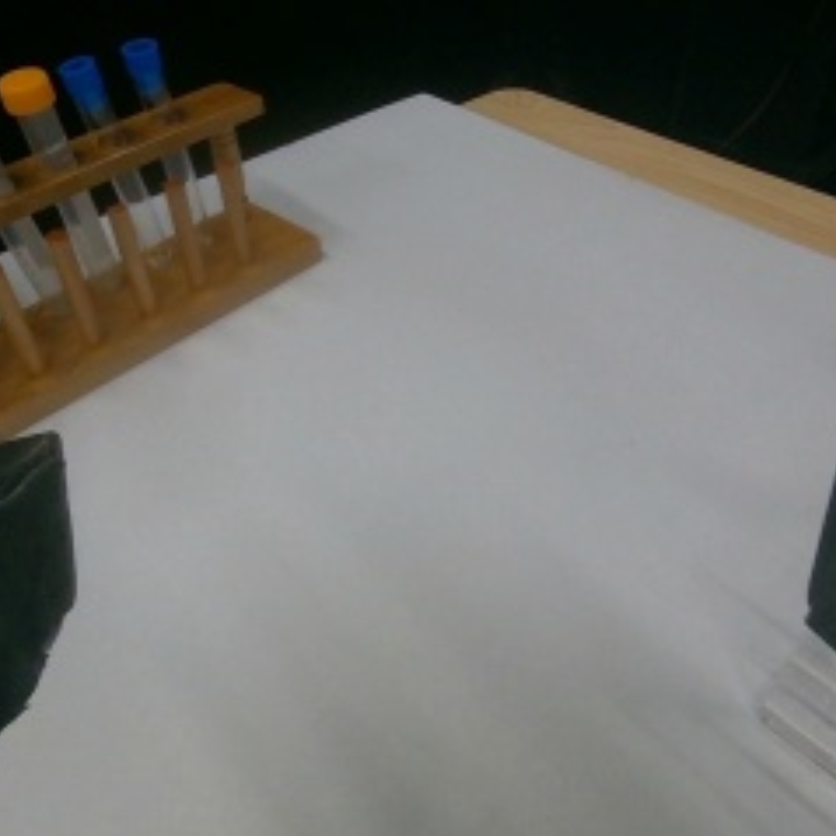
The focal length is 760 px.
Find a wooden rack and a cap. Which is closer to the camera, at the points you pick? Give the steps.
Wooden rack: pixel (5, 376), depth ≈ 35.0 cm
Cap: pixel (26, 92), depth ≈ 31.1 cm
Depths: 31.1 < 35.0
Closer to the camera: cap
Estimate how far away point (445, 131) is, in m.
0.541
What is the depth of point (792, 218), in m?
0.458
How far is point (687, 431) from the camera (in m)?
0.311
